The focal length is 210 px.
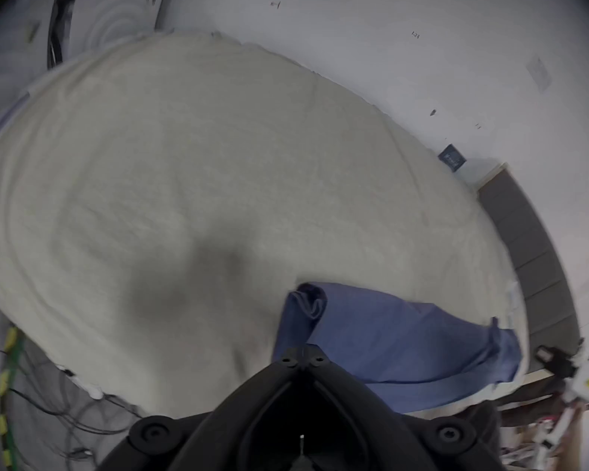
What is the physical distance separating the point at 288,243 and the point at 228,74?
1.433 feet

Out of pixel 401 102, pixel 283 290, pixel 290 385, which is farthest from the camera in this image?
pixel 401 102

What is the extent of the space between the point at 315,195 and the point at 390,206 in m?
0.160

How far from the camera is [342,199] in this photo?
0.292 metres

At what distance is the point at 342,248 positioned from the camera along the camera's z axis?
0.245 meters

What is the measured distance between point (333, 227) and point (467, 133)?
1.296 meters

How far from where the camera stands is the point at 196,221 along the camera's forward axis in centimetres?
18.4

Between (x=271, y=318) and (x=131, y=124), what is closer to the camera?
(x=271, y=318)

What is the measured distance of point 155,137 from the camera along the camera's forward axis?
212 mm

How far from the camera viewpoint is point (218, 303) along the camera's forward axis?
159mm

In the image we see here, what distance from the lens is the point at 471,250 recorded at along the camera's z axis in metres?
0.484

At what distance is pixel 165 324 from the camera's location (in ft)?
0.438

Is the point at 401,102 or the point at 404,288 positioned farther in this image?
the point at 401,102

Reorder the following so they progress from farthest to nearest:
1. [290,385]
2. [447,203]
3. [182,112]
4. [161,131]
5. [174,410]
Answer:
[447,203] > [182,112] > [161,131] > [174,410] > [290,385]

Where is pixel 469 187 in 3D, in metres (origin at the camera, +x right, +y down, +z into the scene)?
(1.137, -0.340, 1.062)

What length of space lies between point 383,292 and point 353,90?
1064mm

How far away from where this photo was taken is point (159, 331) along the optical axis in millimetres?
128

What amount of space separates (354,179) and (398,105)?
0.939 metres

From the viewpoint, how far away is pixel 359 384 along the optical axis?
0.216 feet

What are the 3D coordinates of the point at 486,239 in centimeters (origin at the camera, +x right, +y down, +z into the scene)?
(78.8, -0.3, 63.8)

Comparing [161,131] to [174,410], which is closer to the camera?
[174,410]

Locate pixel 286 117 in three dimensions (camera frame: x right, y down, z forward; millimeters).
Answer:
(-15, -218, 355)

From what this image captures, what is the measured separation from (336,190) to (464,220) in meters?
0.583
